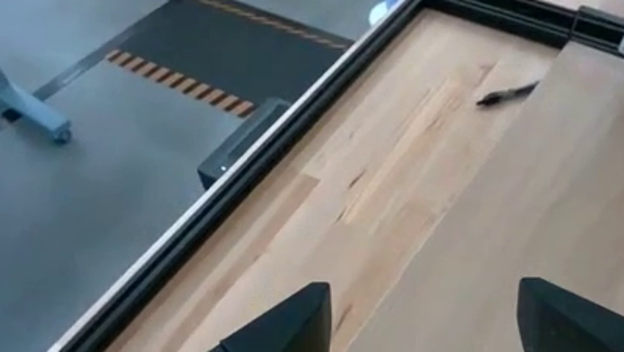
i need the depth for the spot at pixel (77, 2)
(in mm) 2341 millimeters
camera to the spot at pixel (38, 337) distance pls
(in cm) 133.7 centimeters
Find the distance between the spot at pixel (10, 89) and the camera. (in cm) 184.3 centimeters
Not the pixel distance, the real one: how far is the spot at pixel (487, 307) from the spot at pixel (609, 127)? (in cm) 19.2 centimeters
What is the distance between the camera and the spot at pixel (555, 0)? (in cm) 74.4 centimeters
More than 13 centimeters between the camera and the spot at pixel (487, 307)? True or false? true
